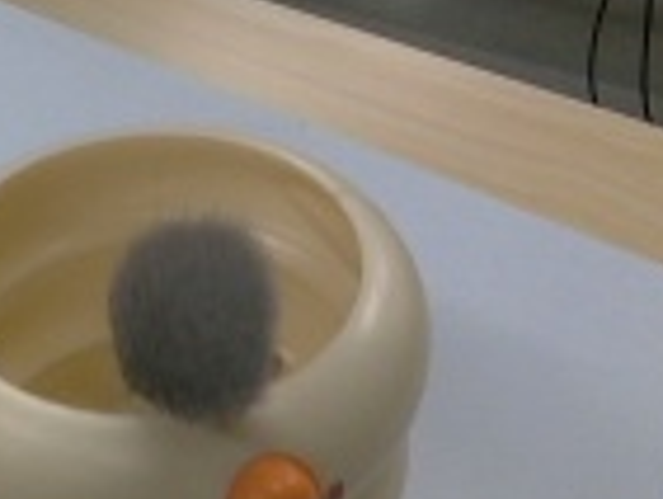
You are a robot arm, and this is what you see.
- Pixel (x=49, y=16) further away than pixel (x=129, y=195)? Answer yes or no.
= yes
- Give the depth of pixel (x=110, y=181) relative to the camera. Report lengths in metres. Roughly is fine. Digits only.
= 0.22
- Tell me: pixel (x=25, y=473) or pixel (x=505, y=49), which is nearer the camera?
= pixel (x=25, y=473)
